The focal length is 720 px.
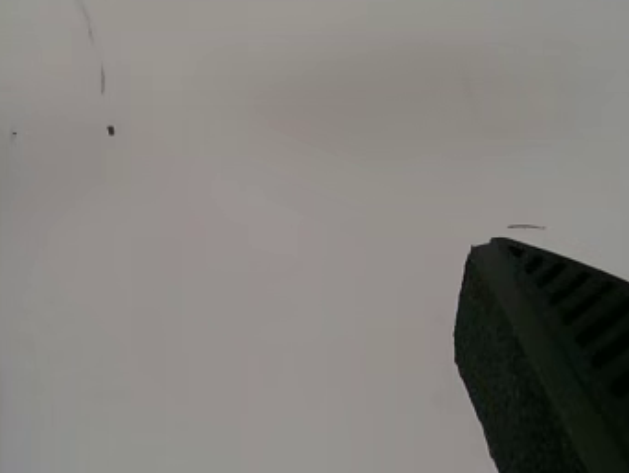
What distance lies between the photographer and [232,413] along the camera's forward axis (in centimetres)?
38.6

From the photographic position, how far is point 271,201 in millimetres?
426

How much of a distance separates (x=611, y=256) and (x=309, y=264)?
18.4cm

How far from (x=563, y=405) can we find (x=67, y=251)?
1.172 feet

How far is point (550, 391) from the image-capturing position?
3.35 inches

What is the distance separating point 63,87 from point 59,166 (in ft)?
0.174

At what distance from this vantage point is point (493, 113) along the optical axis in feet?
1.536

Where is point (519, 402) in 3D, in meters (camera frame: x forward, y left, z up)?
(0.094, -0.026, -0.021)

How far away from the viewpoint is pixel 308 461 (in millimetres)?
386

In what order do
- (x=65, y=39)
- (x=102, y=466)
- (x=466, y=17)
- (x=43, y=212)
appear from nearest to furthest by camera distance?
(x=102, y=466), (x=43, y=212), (x=65, y=39), (x=466, y=17)

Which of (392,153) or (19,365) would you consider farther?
(392,153)

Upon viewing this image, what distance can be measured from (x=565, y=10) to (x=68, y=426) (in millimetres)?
416

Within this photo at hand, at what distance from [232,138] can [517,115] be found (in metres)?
0.185

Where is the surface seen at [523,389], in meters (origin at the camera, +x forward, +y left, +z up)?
(0.093, -0.026, -0.019)

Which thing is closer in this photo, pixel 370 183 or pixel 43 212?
pixel 43 212

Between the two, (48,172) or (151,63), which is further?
(151,63)

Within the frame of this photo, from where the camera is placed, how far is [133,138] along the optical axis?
1.393ft

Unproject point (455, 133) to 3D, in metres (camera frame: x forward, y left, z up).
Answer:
(0.459, -0.088, 0.065)

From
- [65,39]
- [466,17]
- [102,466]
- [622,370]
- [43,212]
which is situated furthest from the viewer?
[466,17]

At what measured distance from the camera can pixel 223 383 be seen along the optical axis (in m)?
0.390

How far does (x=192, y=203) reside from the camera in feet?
1.372

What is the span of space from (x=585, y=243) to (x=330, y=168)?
0.529 ft

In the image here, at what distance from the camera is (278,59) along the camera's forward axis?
456mm
